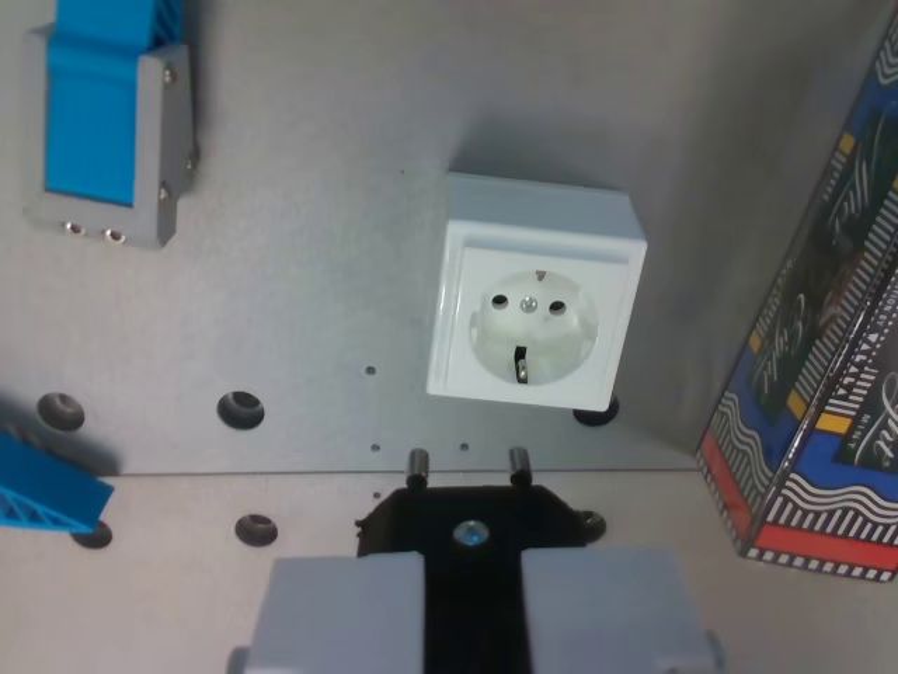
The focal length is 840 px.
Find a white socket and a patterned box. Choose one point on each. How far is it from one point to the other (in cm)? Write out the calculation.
White socket: at (540, 259), depth ≈ 25.1 cm
Patterned box: at (796, 450), depth ≈ 27.2 cm
Gap across the image ≈ 10.3 cm
Depth gap = 27.2 − 25.1 = 2.1 cm
Straight-line distance = √(gap across the image² + depth gap²) = √(10.3² + 2.1²) = 10.5 cm
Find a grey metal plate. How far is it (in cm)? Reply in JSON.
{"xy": [291, 281], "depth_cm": 30.7}
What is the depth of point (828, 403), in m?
0.263
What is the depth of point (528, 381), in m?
0.274
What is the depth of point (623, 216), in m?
0.271
